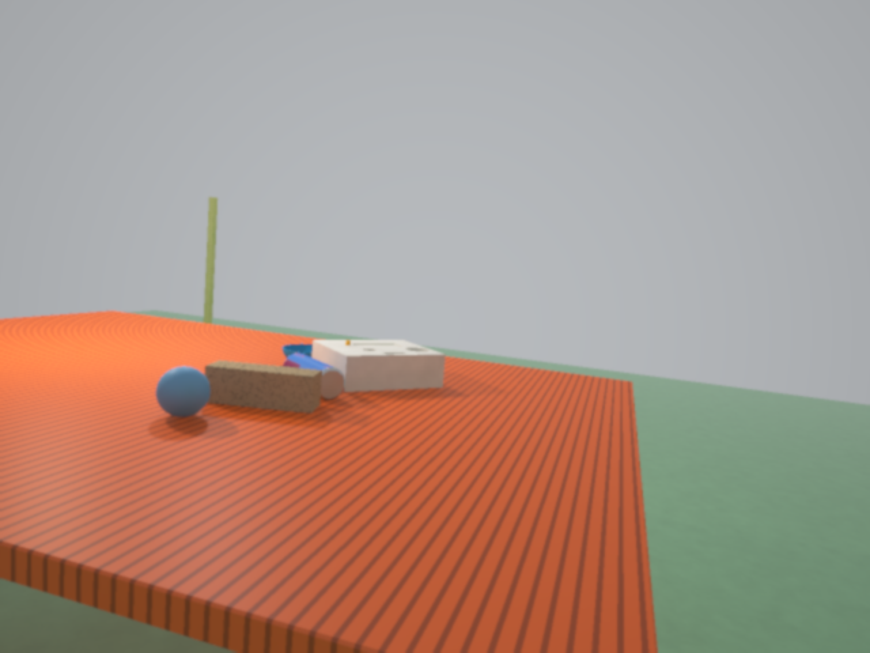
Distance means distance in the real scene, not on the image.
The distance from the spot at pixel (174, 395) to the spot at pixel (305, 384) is 7 inches.
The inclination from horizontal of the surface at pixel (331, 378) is 89°.
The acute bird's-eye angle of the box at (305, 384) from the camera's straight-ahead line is 87°.
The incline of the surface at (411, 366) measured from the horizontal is 90°.
